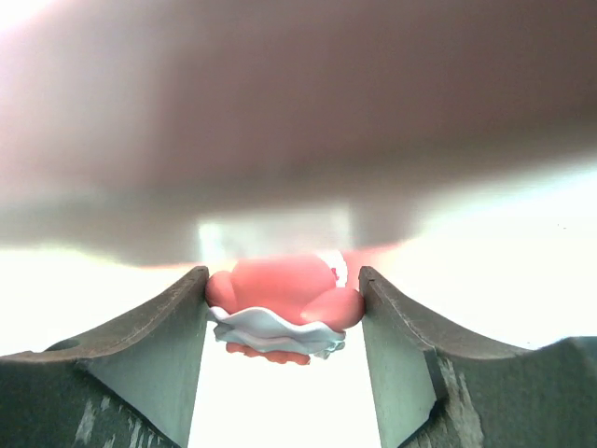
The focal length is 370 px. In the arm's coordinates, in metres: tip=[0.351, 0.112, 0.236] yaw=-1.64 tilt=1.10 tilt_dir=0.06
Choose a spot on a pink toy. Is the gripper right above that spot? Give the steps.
Pink toy: pixel (297, 298)
Spot straight below the gripper: (286, 274)
Offset right in the image ~ 0.008 m
Offset up in the image ~ -0.010 m
Image right, in the arm's axes = (cos(yaw), sin(yaw)) = (cos(-1.64), sin(-1.64)) = (-0.069, -0.998)
Image up, in the arm's axes = (-sin(yaw), cos(yaw)) = (0.998, -0.069)
Move = offset right * image right + offset up * image up = 0.008 * (-0.069, -0.998) + (-0.010) * (0.998, -0.069) = (-0.011, -0.007) m
New position = tip + move = (0.351, 0.112) + (-0.011, -0.007) = (0.340, 0.105) m
Distance to move = sqrt((-0.011)**2 + (-0.007)**2) = 0.013 m
Lined up (within 0.02 m)? 0.013 < 0.02, so yes
